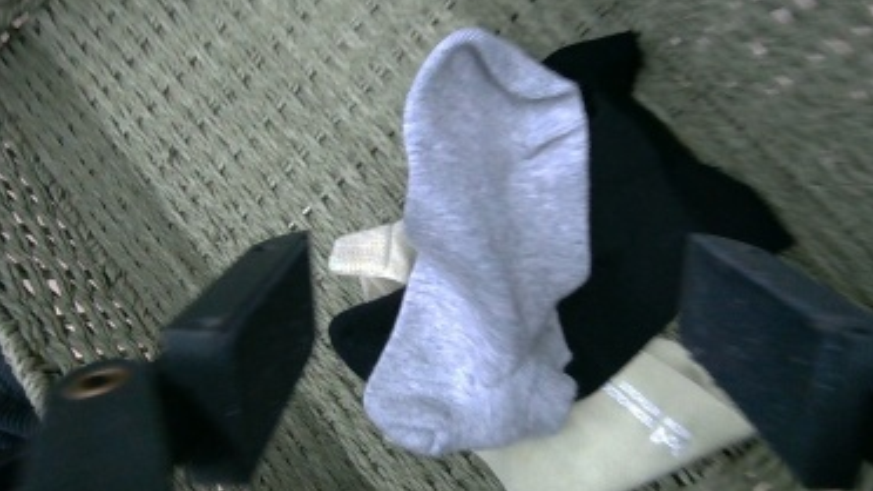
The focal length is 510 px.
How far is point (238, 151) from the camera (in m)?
0.24
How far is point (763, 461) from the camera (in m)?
0.17
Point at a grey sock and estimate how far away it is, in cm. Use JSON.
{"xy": [468, 386], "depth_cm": 15.6}
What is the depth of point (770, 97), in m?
0.17
